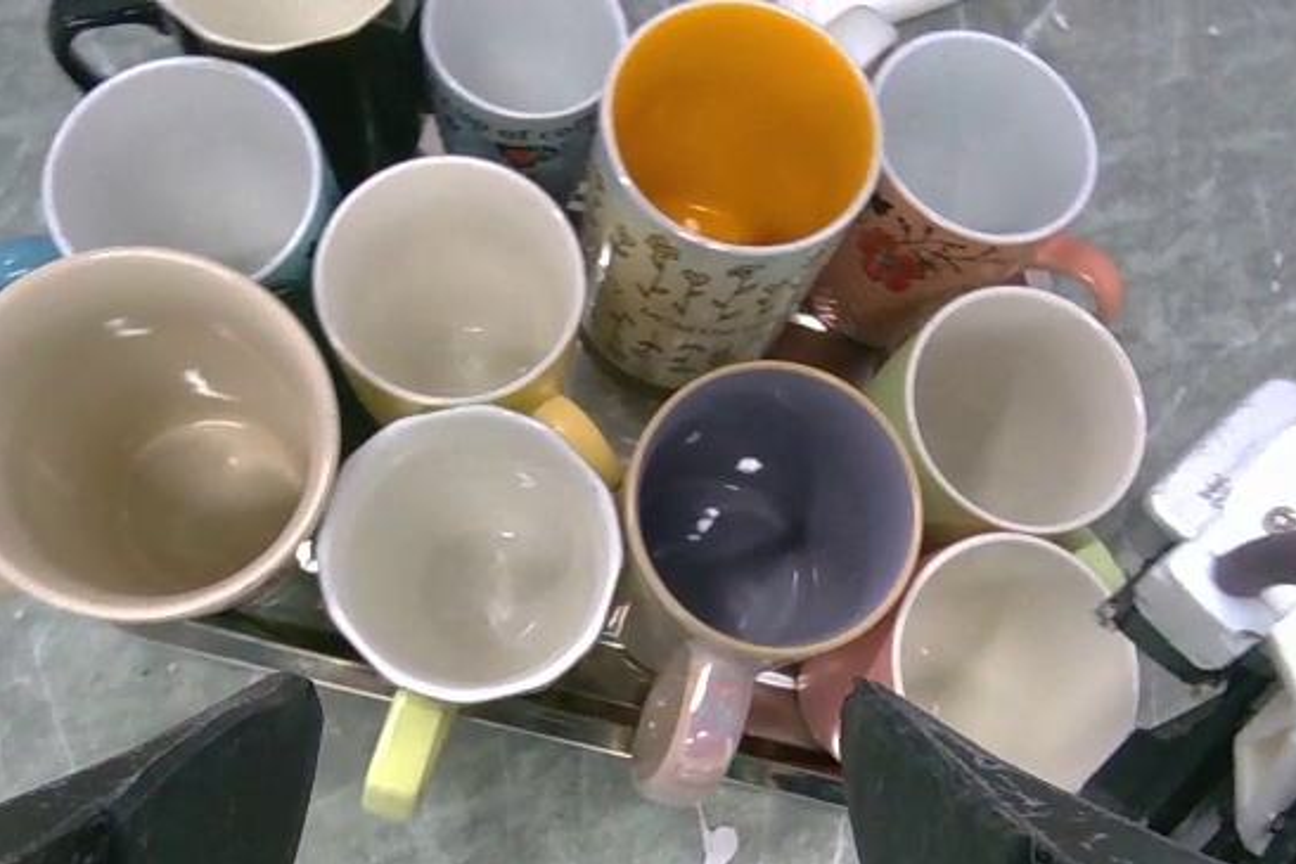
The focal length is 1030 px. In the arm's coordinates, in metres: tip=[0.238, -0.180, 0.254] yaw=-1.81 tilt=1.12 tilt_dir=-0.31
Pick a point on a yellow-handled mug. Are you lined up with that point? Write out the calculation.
Yellow-handled mug: pixel (448, 271)
Spot straight below the gripper: (506, 763)
Error right in the picture ≈ -0.027 m
Error up in the picture ≈ 0.154 m
Picture right, in the arm's axes = (cos(yaw), sin(yaw)) = (cos(-1.81), sin(-1.81)) = (-0.237, -0.972)
Picture up, in the arm's axes = (-sin(yaw), cos(yaw)) = (0.972, -0.237)
Move = error right × picture right + error up × picture up = -0.027 × (-0.237, -0.972) + 0.154 × (0.972, -0.237) = (0.156, -0.010) m
Goal = tip + move = (0.238, -0.180) + (0.156, -0.010) = (0.394, -0.190) m
Length of the move = √(0.156² + (-0.010)²) = 0.156 m
Lined up (within 0.02 m)? 0.156 ≥ 0.02, so no
